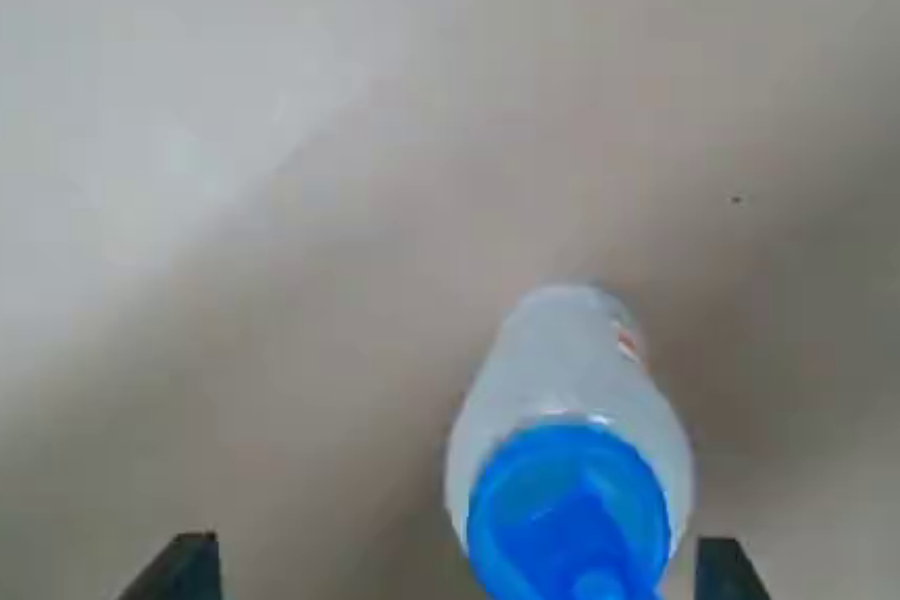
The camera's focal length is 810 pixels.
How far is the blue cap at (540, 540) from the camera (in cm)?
23.3
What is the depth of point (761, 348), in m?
0.473
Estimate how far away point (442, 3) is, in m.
0.459
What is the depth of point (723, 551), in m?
0.128
